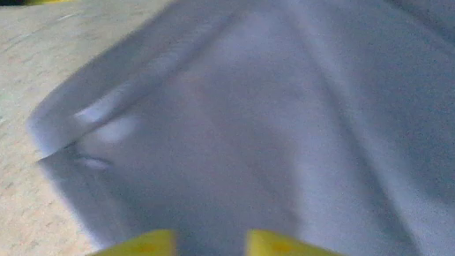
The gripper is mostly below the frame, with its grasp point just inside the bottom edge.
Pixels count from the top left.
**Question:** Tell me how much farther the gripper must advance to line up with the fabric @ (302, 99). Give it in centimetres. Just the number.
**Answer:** 8.3

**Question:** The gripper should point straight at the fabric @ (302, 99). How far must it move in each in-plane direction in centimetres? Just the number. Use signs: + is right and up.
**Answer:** 4.4, 0.8

